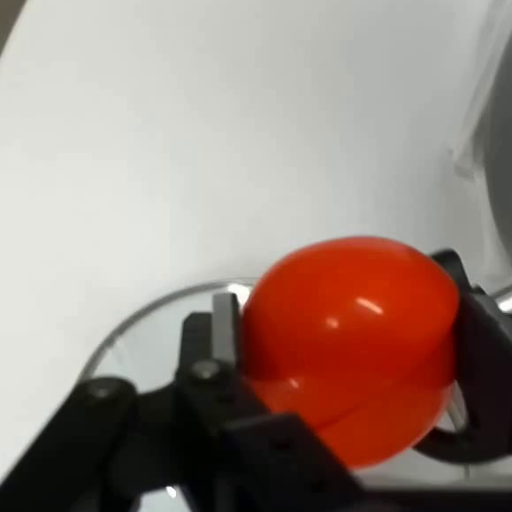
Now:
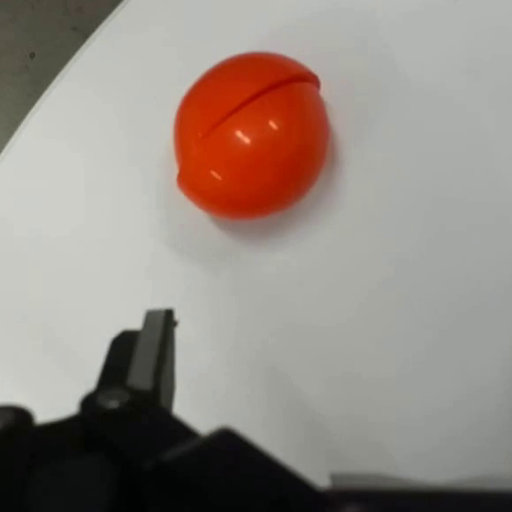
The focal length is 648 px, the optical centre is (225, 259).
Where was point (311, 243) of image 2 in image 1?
[261, 66]
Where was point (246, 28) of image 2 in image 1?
out of view
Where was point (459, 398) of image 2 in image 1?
[381, 167]
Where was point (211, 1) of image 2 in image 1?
out of view
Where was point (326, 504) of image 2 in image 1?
on the gripper
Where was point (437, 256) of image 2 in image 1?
[354, 61]
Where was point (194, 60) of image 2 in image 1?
out of view
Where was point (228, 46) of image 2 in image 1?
out of view
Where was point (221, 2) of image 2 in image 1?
out of view
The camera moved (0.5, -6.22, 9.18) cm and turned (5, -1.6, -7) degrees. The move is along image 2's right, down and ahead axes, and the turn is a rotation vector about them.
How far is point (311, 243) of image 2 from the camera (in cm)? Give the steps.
Same point in image 1: (261, 66)
Lens distortion: small
Corrected for the turn = (261, 66) rotated by (-5, 1.6, 7) degrees = (298, 132)
Shift in y = 132 − 243 = -111 px
Pixels from centre = 132 − 259 = -127 px
Depth = (focal length × move down − pixels from centre × move ahead) ÷ shift = (648 × (-6.22) − (-127) × 9.18) ÷ (-111) = (-4030.56 − (-1165.86)) ÷ (-111) = -2864.7 ÷ (-111) = 25.8 cm
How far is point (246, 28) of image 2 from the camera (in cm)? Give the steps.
Same point in image 1: out of view, so can't triangulate
Depth by eye ≈ 25.6 cm
